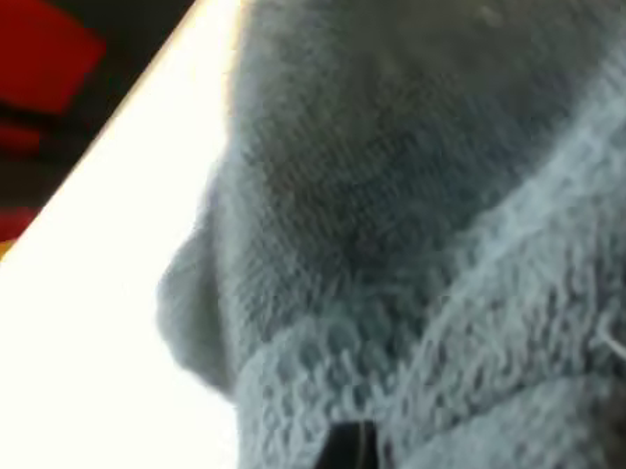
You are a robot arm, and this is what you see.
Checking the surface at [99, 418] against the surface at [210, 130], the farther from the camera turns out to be the surface at [99, 418].
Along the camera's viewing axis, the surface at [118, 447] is 0.332 meters out.
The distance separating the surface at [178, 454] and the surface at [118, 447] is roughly 0.046 meters.
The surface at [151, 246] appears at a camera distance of 0.326 meters.
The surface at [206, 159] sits 0.301 meters from the camera.
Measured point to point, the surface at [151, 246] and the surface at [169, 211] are 0.018 meters apart.
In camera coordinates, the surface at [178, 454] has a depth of 0.296 meters.
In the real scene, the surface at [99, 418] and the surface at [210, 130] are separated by 0.130 meters, point to point.
